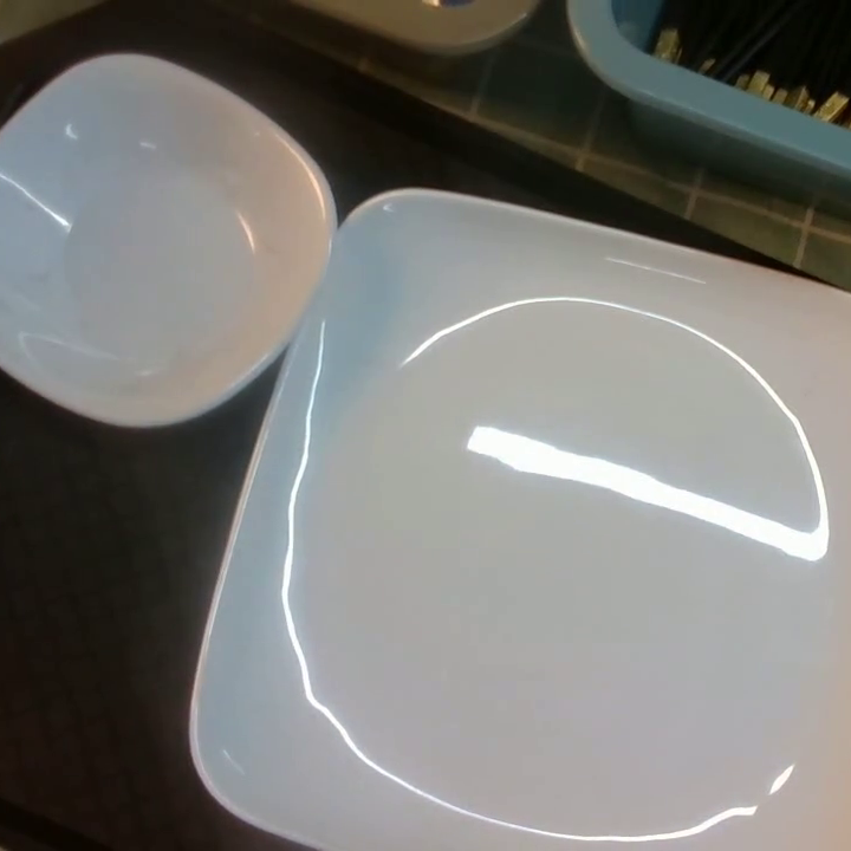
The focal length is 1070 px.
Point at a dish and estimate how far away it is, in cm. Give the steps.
Pixel: (131, 238)
Endpoints: (22, 382), (252, 106)
Apparent size = √((252 − 22)² + (382 − 106)²) = 359 px
Actual size ≈ 12.6 cm
Distance from the camera = focal length × actual size / apparent size = 1070 × 12.6 / 359 = 37.6 cm
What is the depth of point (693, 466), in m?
0.401
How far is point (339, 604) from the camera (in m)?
0.378
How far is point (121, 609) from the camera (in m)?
0.379
